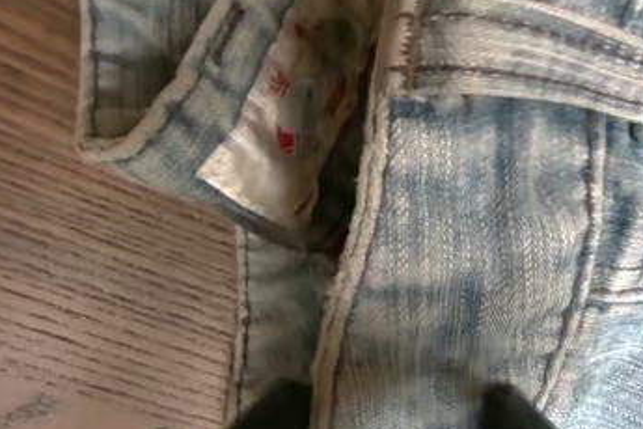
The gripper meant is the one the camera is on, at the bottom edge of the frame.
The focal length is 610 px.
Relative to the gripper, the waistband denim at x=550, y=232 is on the right.
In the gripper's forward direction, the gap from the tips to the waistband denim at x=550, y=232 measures 0.021 meters.
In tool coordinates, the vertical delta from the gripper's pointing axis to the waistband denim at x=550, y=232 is 0.020 meters up.
